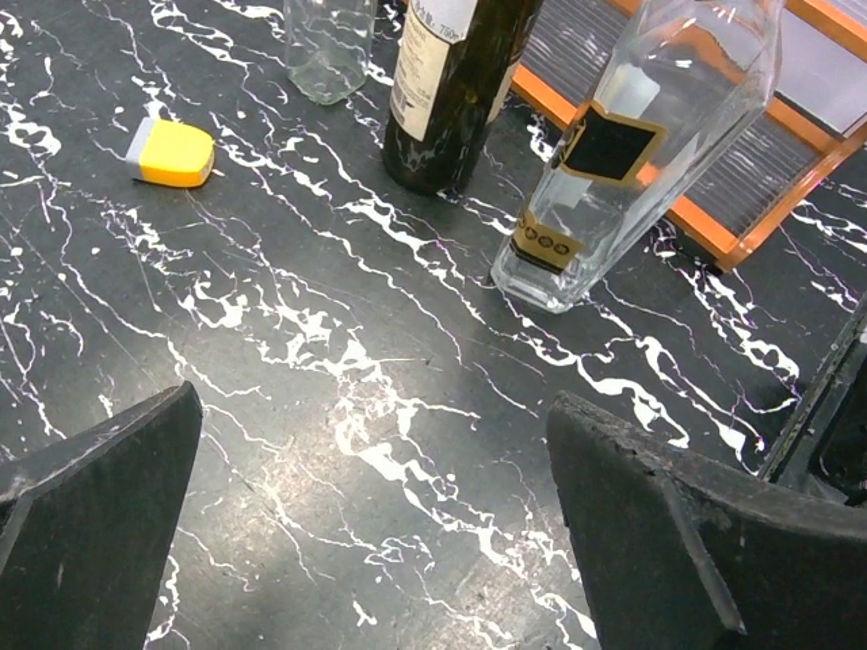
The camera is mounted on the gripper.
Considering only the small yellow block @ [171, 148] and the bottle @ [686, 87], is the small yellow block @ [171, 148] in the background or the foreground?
the background

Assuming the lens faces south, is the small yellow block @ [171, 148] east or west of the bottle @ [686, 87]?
east

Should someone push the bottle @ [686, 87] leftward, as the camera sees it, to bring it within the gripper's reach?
yes

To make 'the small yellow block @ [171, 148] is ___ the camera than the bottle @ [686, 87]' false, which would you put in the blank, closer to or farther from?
closer to

